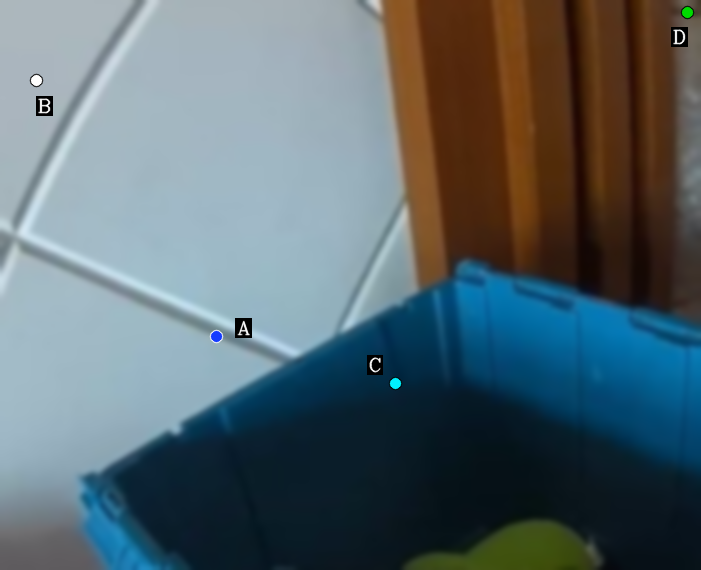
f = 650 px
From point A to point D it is 94.3 cm.
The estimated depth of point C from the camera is 57.9 cm.
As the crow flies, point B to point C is 45.4 cm.
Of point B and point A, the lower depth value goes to point B.
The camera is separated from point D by 95.8 cm.
